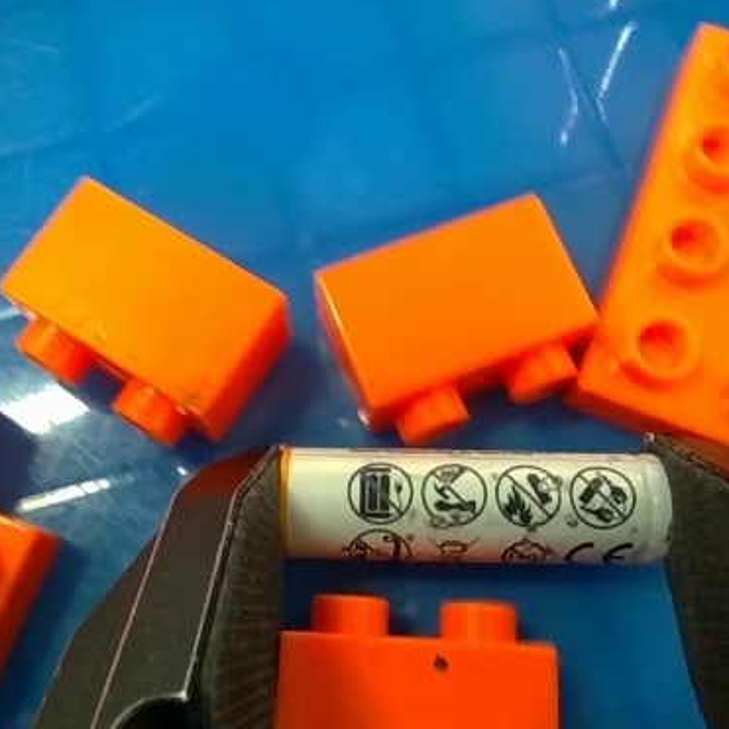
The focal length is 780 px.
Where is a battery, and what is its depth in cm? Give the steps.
Location: (354, 504)
Edges: (476, 560), (478, 452)
Size in pixels = √((478 − 476)² + (560 − 452)²) = 108 px
Real size ≈ 1.4 cm
Depth = focal length × real size ÷ size in pixels = 780 × 1.4 ÷ 108 = 10.1 cm
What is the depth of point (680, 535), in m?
0.09
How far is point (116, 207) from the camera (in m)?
0.10
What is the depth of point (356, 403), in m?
0.11
